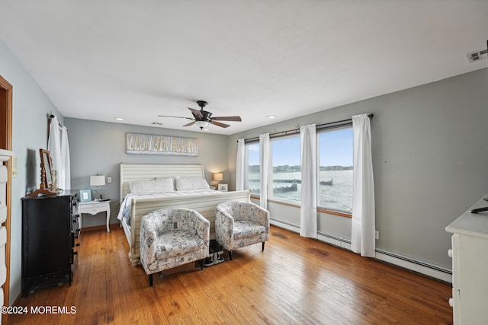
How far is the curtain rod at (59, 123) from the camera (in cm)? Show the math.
Edge pixels: (48, 124), (63, 125)
Physical span ≈ 23.5 cm
Span in pixels = sqrt((63 - 48)^2 + (125 - 124)^2) = 15 px
Focal length ≈ 200 px
Distance = focal length * physical span / span in pixels = 200 * 23.5 / 15 = 313.3 cm
